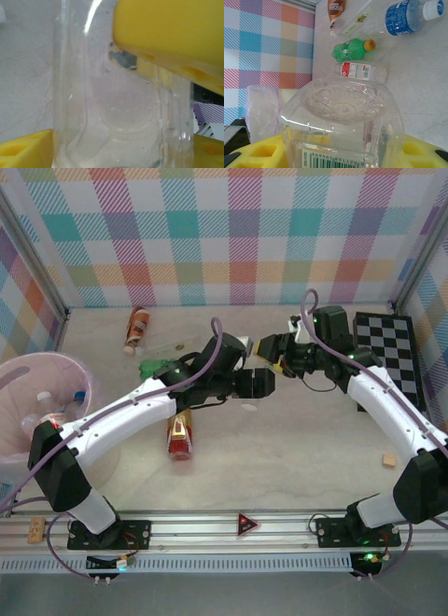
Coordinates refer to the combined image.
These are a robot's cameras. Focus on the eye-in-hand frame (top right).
depth of the spot at column 233, row 80
a) 43.9 inches
b) 7.0 inches
c) 12.9 inches
d) 23.8 inches
-> d)
depth of the spot at column 424, row 58
a) 25.1 inches
b) 11.0 inches
c) 7.3 inches
d) 16.6 inches
-> b)
depth of the spot at column 271, row 152
a) 5.4 inches
b) 2.8 inches
-> b)
depth of the spot at column 252, row 35
a) 7.6 inches
b) 24.9 inches
c) 13.7 inches
-> b)
depth of the spot at column 246, row 81
a) 14.5 inches
b) 24.9 inches
c) 4.9 inches
d) 8.4 inches
-> b)
